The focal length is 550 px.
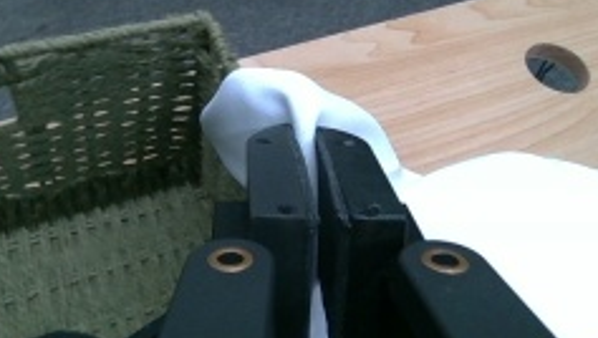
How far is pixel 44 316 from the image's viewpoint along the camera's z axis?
0.896ft

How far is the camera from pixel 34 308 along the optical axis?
275 mm

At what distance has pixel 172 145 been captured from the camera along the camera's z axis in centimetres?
31.7

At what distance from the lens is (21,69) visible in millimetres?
225

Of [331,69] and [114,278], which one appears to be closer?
[114,278]

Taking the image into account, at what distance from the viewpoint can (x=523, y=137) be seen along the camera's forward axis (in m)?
0.389

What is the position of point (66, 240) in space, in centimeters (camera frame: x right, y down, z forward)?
(-12.9, 4.0, 29.5)

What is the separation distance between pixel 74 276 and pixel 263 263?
0.248 m

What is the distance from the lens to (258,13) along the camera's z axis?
1.291 meters

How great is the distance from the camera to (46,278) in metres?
0.283

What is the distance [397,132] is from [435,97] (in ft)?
0.152

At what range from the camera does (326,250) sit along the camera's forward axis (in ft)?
0.283

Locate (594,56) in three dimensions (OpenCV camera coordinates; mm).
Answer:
(230, -89, 443)

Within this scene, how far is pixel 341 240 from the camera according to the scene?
78mm

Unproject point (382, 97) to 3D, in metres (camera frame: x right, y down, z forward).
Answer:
(0.057, -0.051, 0.389)

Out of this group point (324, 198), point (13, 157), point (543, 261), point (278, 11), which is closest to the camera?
point (324, 198)

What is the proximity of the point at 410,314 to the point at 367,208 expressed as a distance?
0.017 metres

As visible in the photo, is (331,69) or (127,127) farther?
(331,69)

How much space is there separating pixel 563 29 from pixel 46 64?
40.2 cm

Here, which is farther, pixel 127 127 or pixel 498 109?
pixel 498 109

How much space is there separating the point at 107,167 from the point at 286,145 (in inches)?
9.45

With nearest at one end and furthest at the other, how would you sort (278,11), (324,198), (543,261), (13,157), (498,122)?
(324,198)
(13,157)
(543,261)
(498,122)
(278,11)
